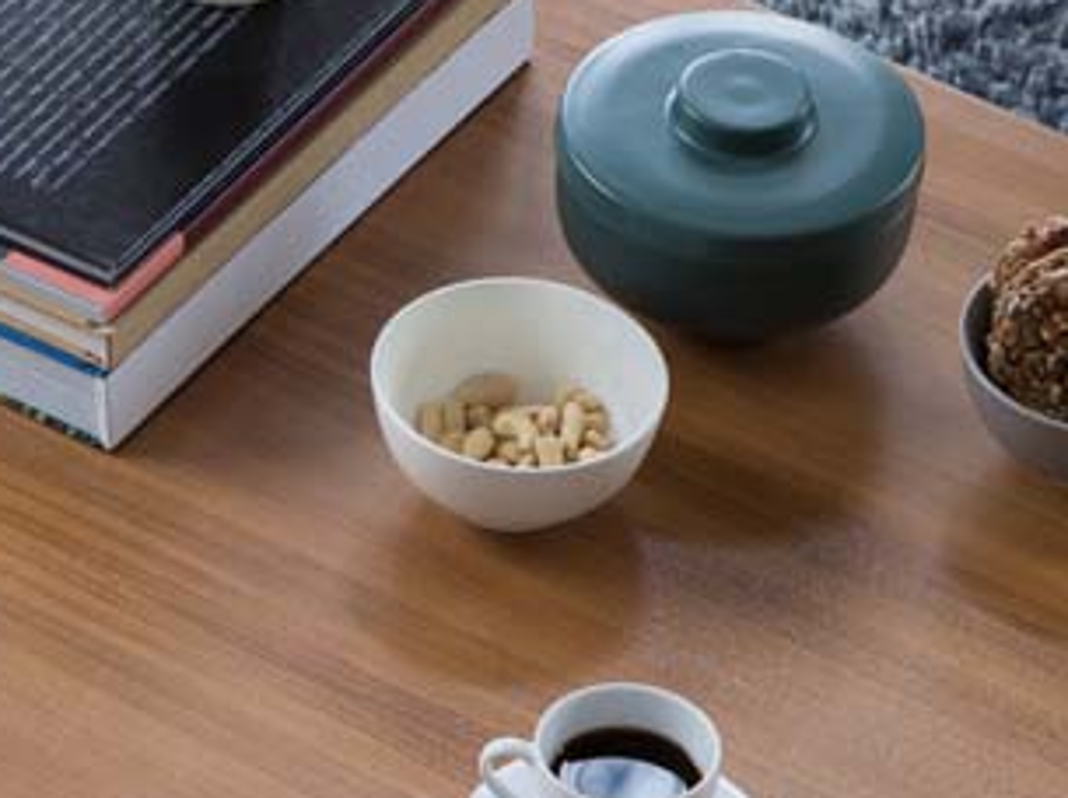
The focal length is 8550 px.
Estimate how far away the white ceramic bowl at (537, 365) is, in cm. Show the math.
Opposite edges: (370, 401), (670, 401)
Physical size ≈ 12.2 cm
Size in pixels = 670 − 370 = 300 px
Distance = focal length × physical size ÷ size in pixels = 8550 × 12.2 ÷ 300 = 347.7 cm
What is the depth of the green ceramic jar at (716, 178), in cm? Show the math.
Opposite edges: (552, 178), (924, 178)
Physical size ≈ 15.2 cm
Size in pixels = 924 − 552 = 372 px
Distance = focal length × physical size ÷ size in pixels = 8550 × 15.2 ÷ 372 = 349.4 cm
